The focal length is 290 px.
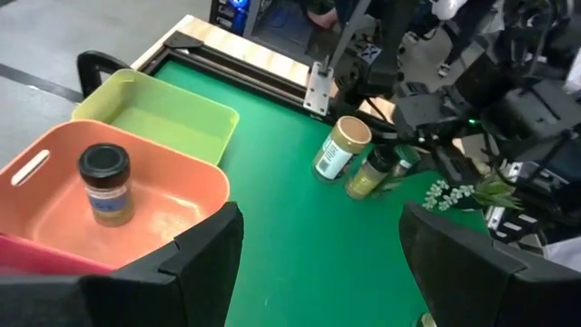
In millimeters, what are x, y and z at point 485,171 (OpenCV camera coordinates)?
(368, 9, 559)

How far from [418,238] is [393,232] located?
17.51 inches

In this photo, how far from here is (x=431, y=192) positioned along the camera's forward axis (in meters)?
0.58

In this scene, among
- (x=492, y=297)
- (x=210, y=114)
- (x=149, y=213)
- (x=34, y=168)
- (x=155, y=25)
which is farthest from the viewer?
(x=155, y=25)

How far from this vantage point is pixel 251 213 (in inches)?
17.06

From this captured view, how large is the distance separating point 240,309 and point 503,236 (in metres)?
0.75

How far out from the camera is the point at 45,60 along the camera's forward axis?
1.52 m

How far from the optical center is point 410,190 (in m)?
0.58

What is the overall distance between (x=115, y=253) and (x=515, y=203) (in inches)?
25.08

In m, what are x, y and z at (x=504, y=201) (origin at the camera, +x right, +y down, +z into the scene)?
(0.381, 0.063, 0.525)

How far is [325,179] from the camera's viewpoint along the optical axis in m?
0.51

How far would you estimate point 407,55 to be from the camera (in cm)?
307.0

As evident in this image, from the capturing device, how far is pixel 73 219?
13.47 inches

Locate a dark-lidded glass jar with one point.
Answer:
[103, 183]

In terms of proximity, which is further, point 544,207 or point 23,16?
point 23,16

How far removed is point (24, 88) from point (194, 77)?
1.37 meters

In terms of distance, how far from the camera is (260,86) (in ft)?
1.96

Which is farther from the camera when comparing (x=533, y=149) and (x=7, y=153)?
(x=7, y=153)
